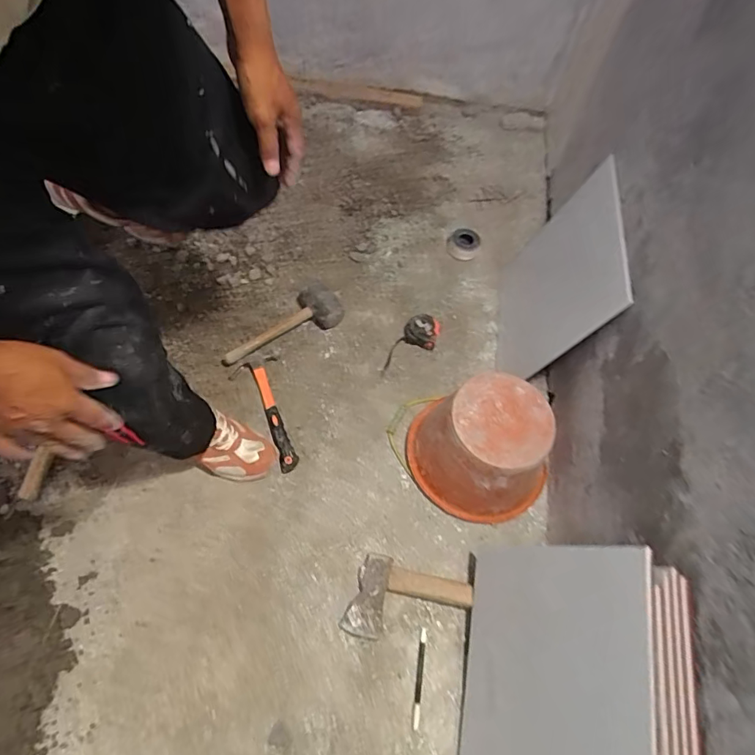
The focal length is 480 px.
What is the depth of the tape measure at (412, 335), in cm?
115.3
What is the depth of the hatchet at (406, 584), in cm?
86.5
